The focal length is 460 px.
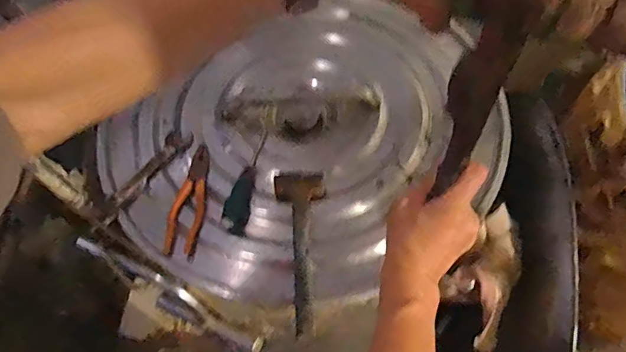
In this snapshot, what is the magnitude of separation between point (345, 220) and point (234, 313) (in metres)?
0.24

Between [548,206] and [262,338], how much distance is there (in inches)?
22.21

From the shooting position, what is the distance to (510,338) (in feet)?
3.39

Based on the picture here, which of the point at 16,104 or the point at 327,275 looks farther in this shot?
the point at 327,275

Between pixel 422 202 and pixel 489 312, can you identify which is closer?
pixel 422 202

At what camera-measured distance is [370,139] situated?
77.2 cm

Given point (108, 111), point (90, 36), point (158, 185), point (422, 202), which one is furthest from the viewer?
point (158, 185)

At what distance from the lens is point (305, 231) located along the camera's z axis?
676 mm

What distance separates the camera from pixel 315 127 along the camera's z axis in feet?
2.72

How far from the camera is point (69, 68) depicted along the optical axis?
264mm

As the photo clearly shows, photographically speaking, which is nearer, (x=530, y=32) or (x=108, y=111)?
(x=108, y=111)

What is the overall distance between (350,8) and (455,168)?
53.4cm

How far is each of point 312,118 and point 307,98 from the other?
36 millimetres

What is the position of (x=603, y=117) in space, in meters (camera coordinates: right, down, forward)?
(0.440, -0.088, 0.691)

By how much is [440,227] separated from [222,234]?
38.5 centimetres

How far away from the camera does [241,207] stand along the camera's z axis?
0.72 meters

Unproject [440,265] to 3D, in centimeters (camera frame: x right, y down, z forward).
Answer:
(12.7, 9.0, 45.6)

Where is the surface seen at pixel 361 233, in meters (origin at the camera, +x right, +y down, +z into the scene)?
(0.076, 0.090, 0.713)

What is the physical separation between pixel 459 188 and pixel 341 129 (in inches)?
15.67

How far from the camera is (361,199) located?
2.371 ft

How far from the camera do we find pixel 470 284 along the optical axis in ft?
2.23

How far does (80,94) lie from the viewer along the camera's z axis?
284 mm

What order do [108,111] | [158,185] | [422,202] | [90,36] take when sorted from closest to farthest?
[90,36]
[108,111]
[422,202]
[158,185]
